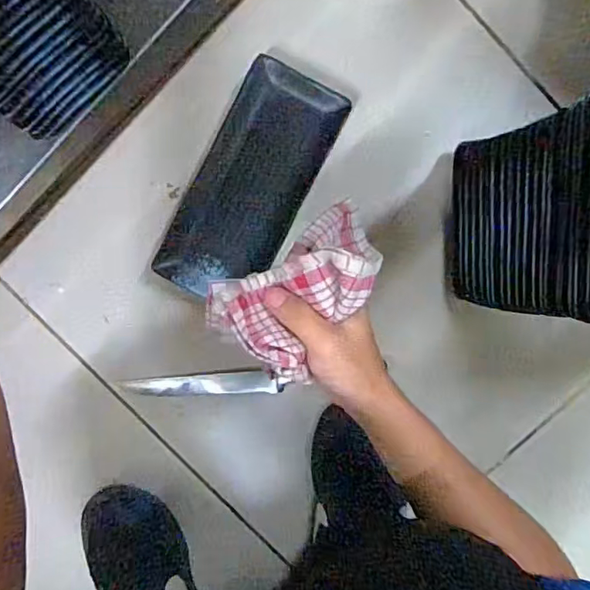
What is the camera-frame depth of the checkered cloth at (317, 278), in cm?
40.1
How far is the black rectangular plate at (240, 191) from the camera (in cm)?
58.6
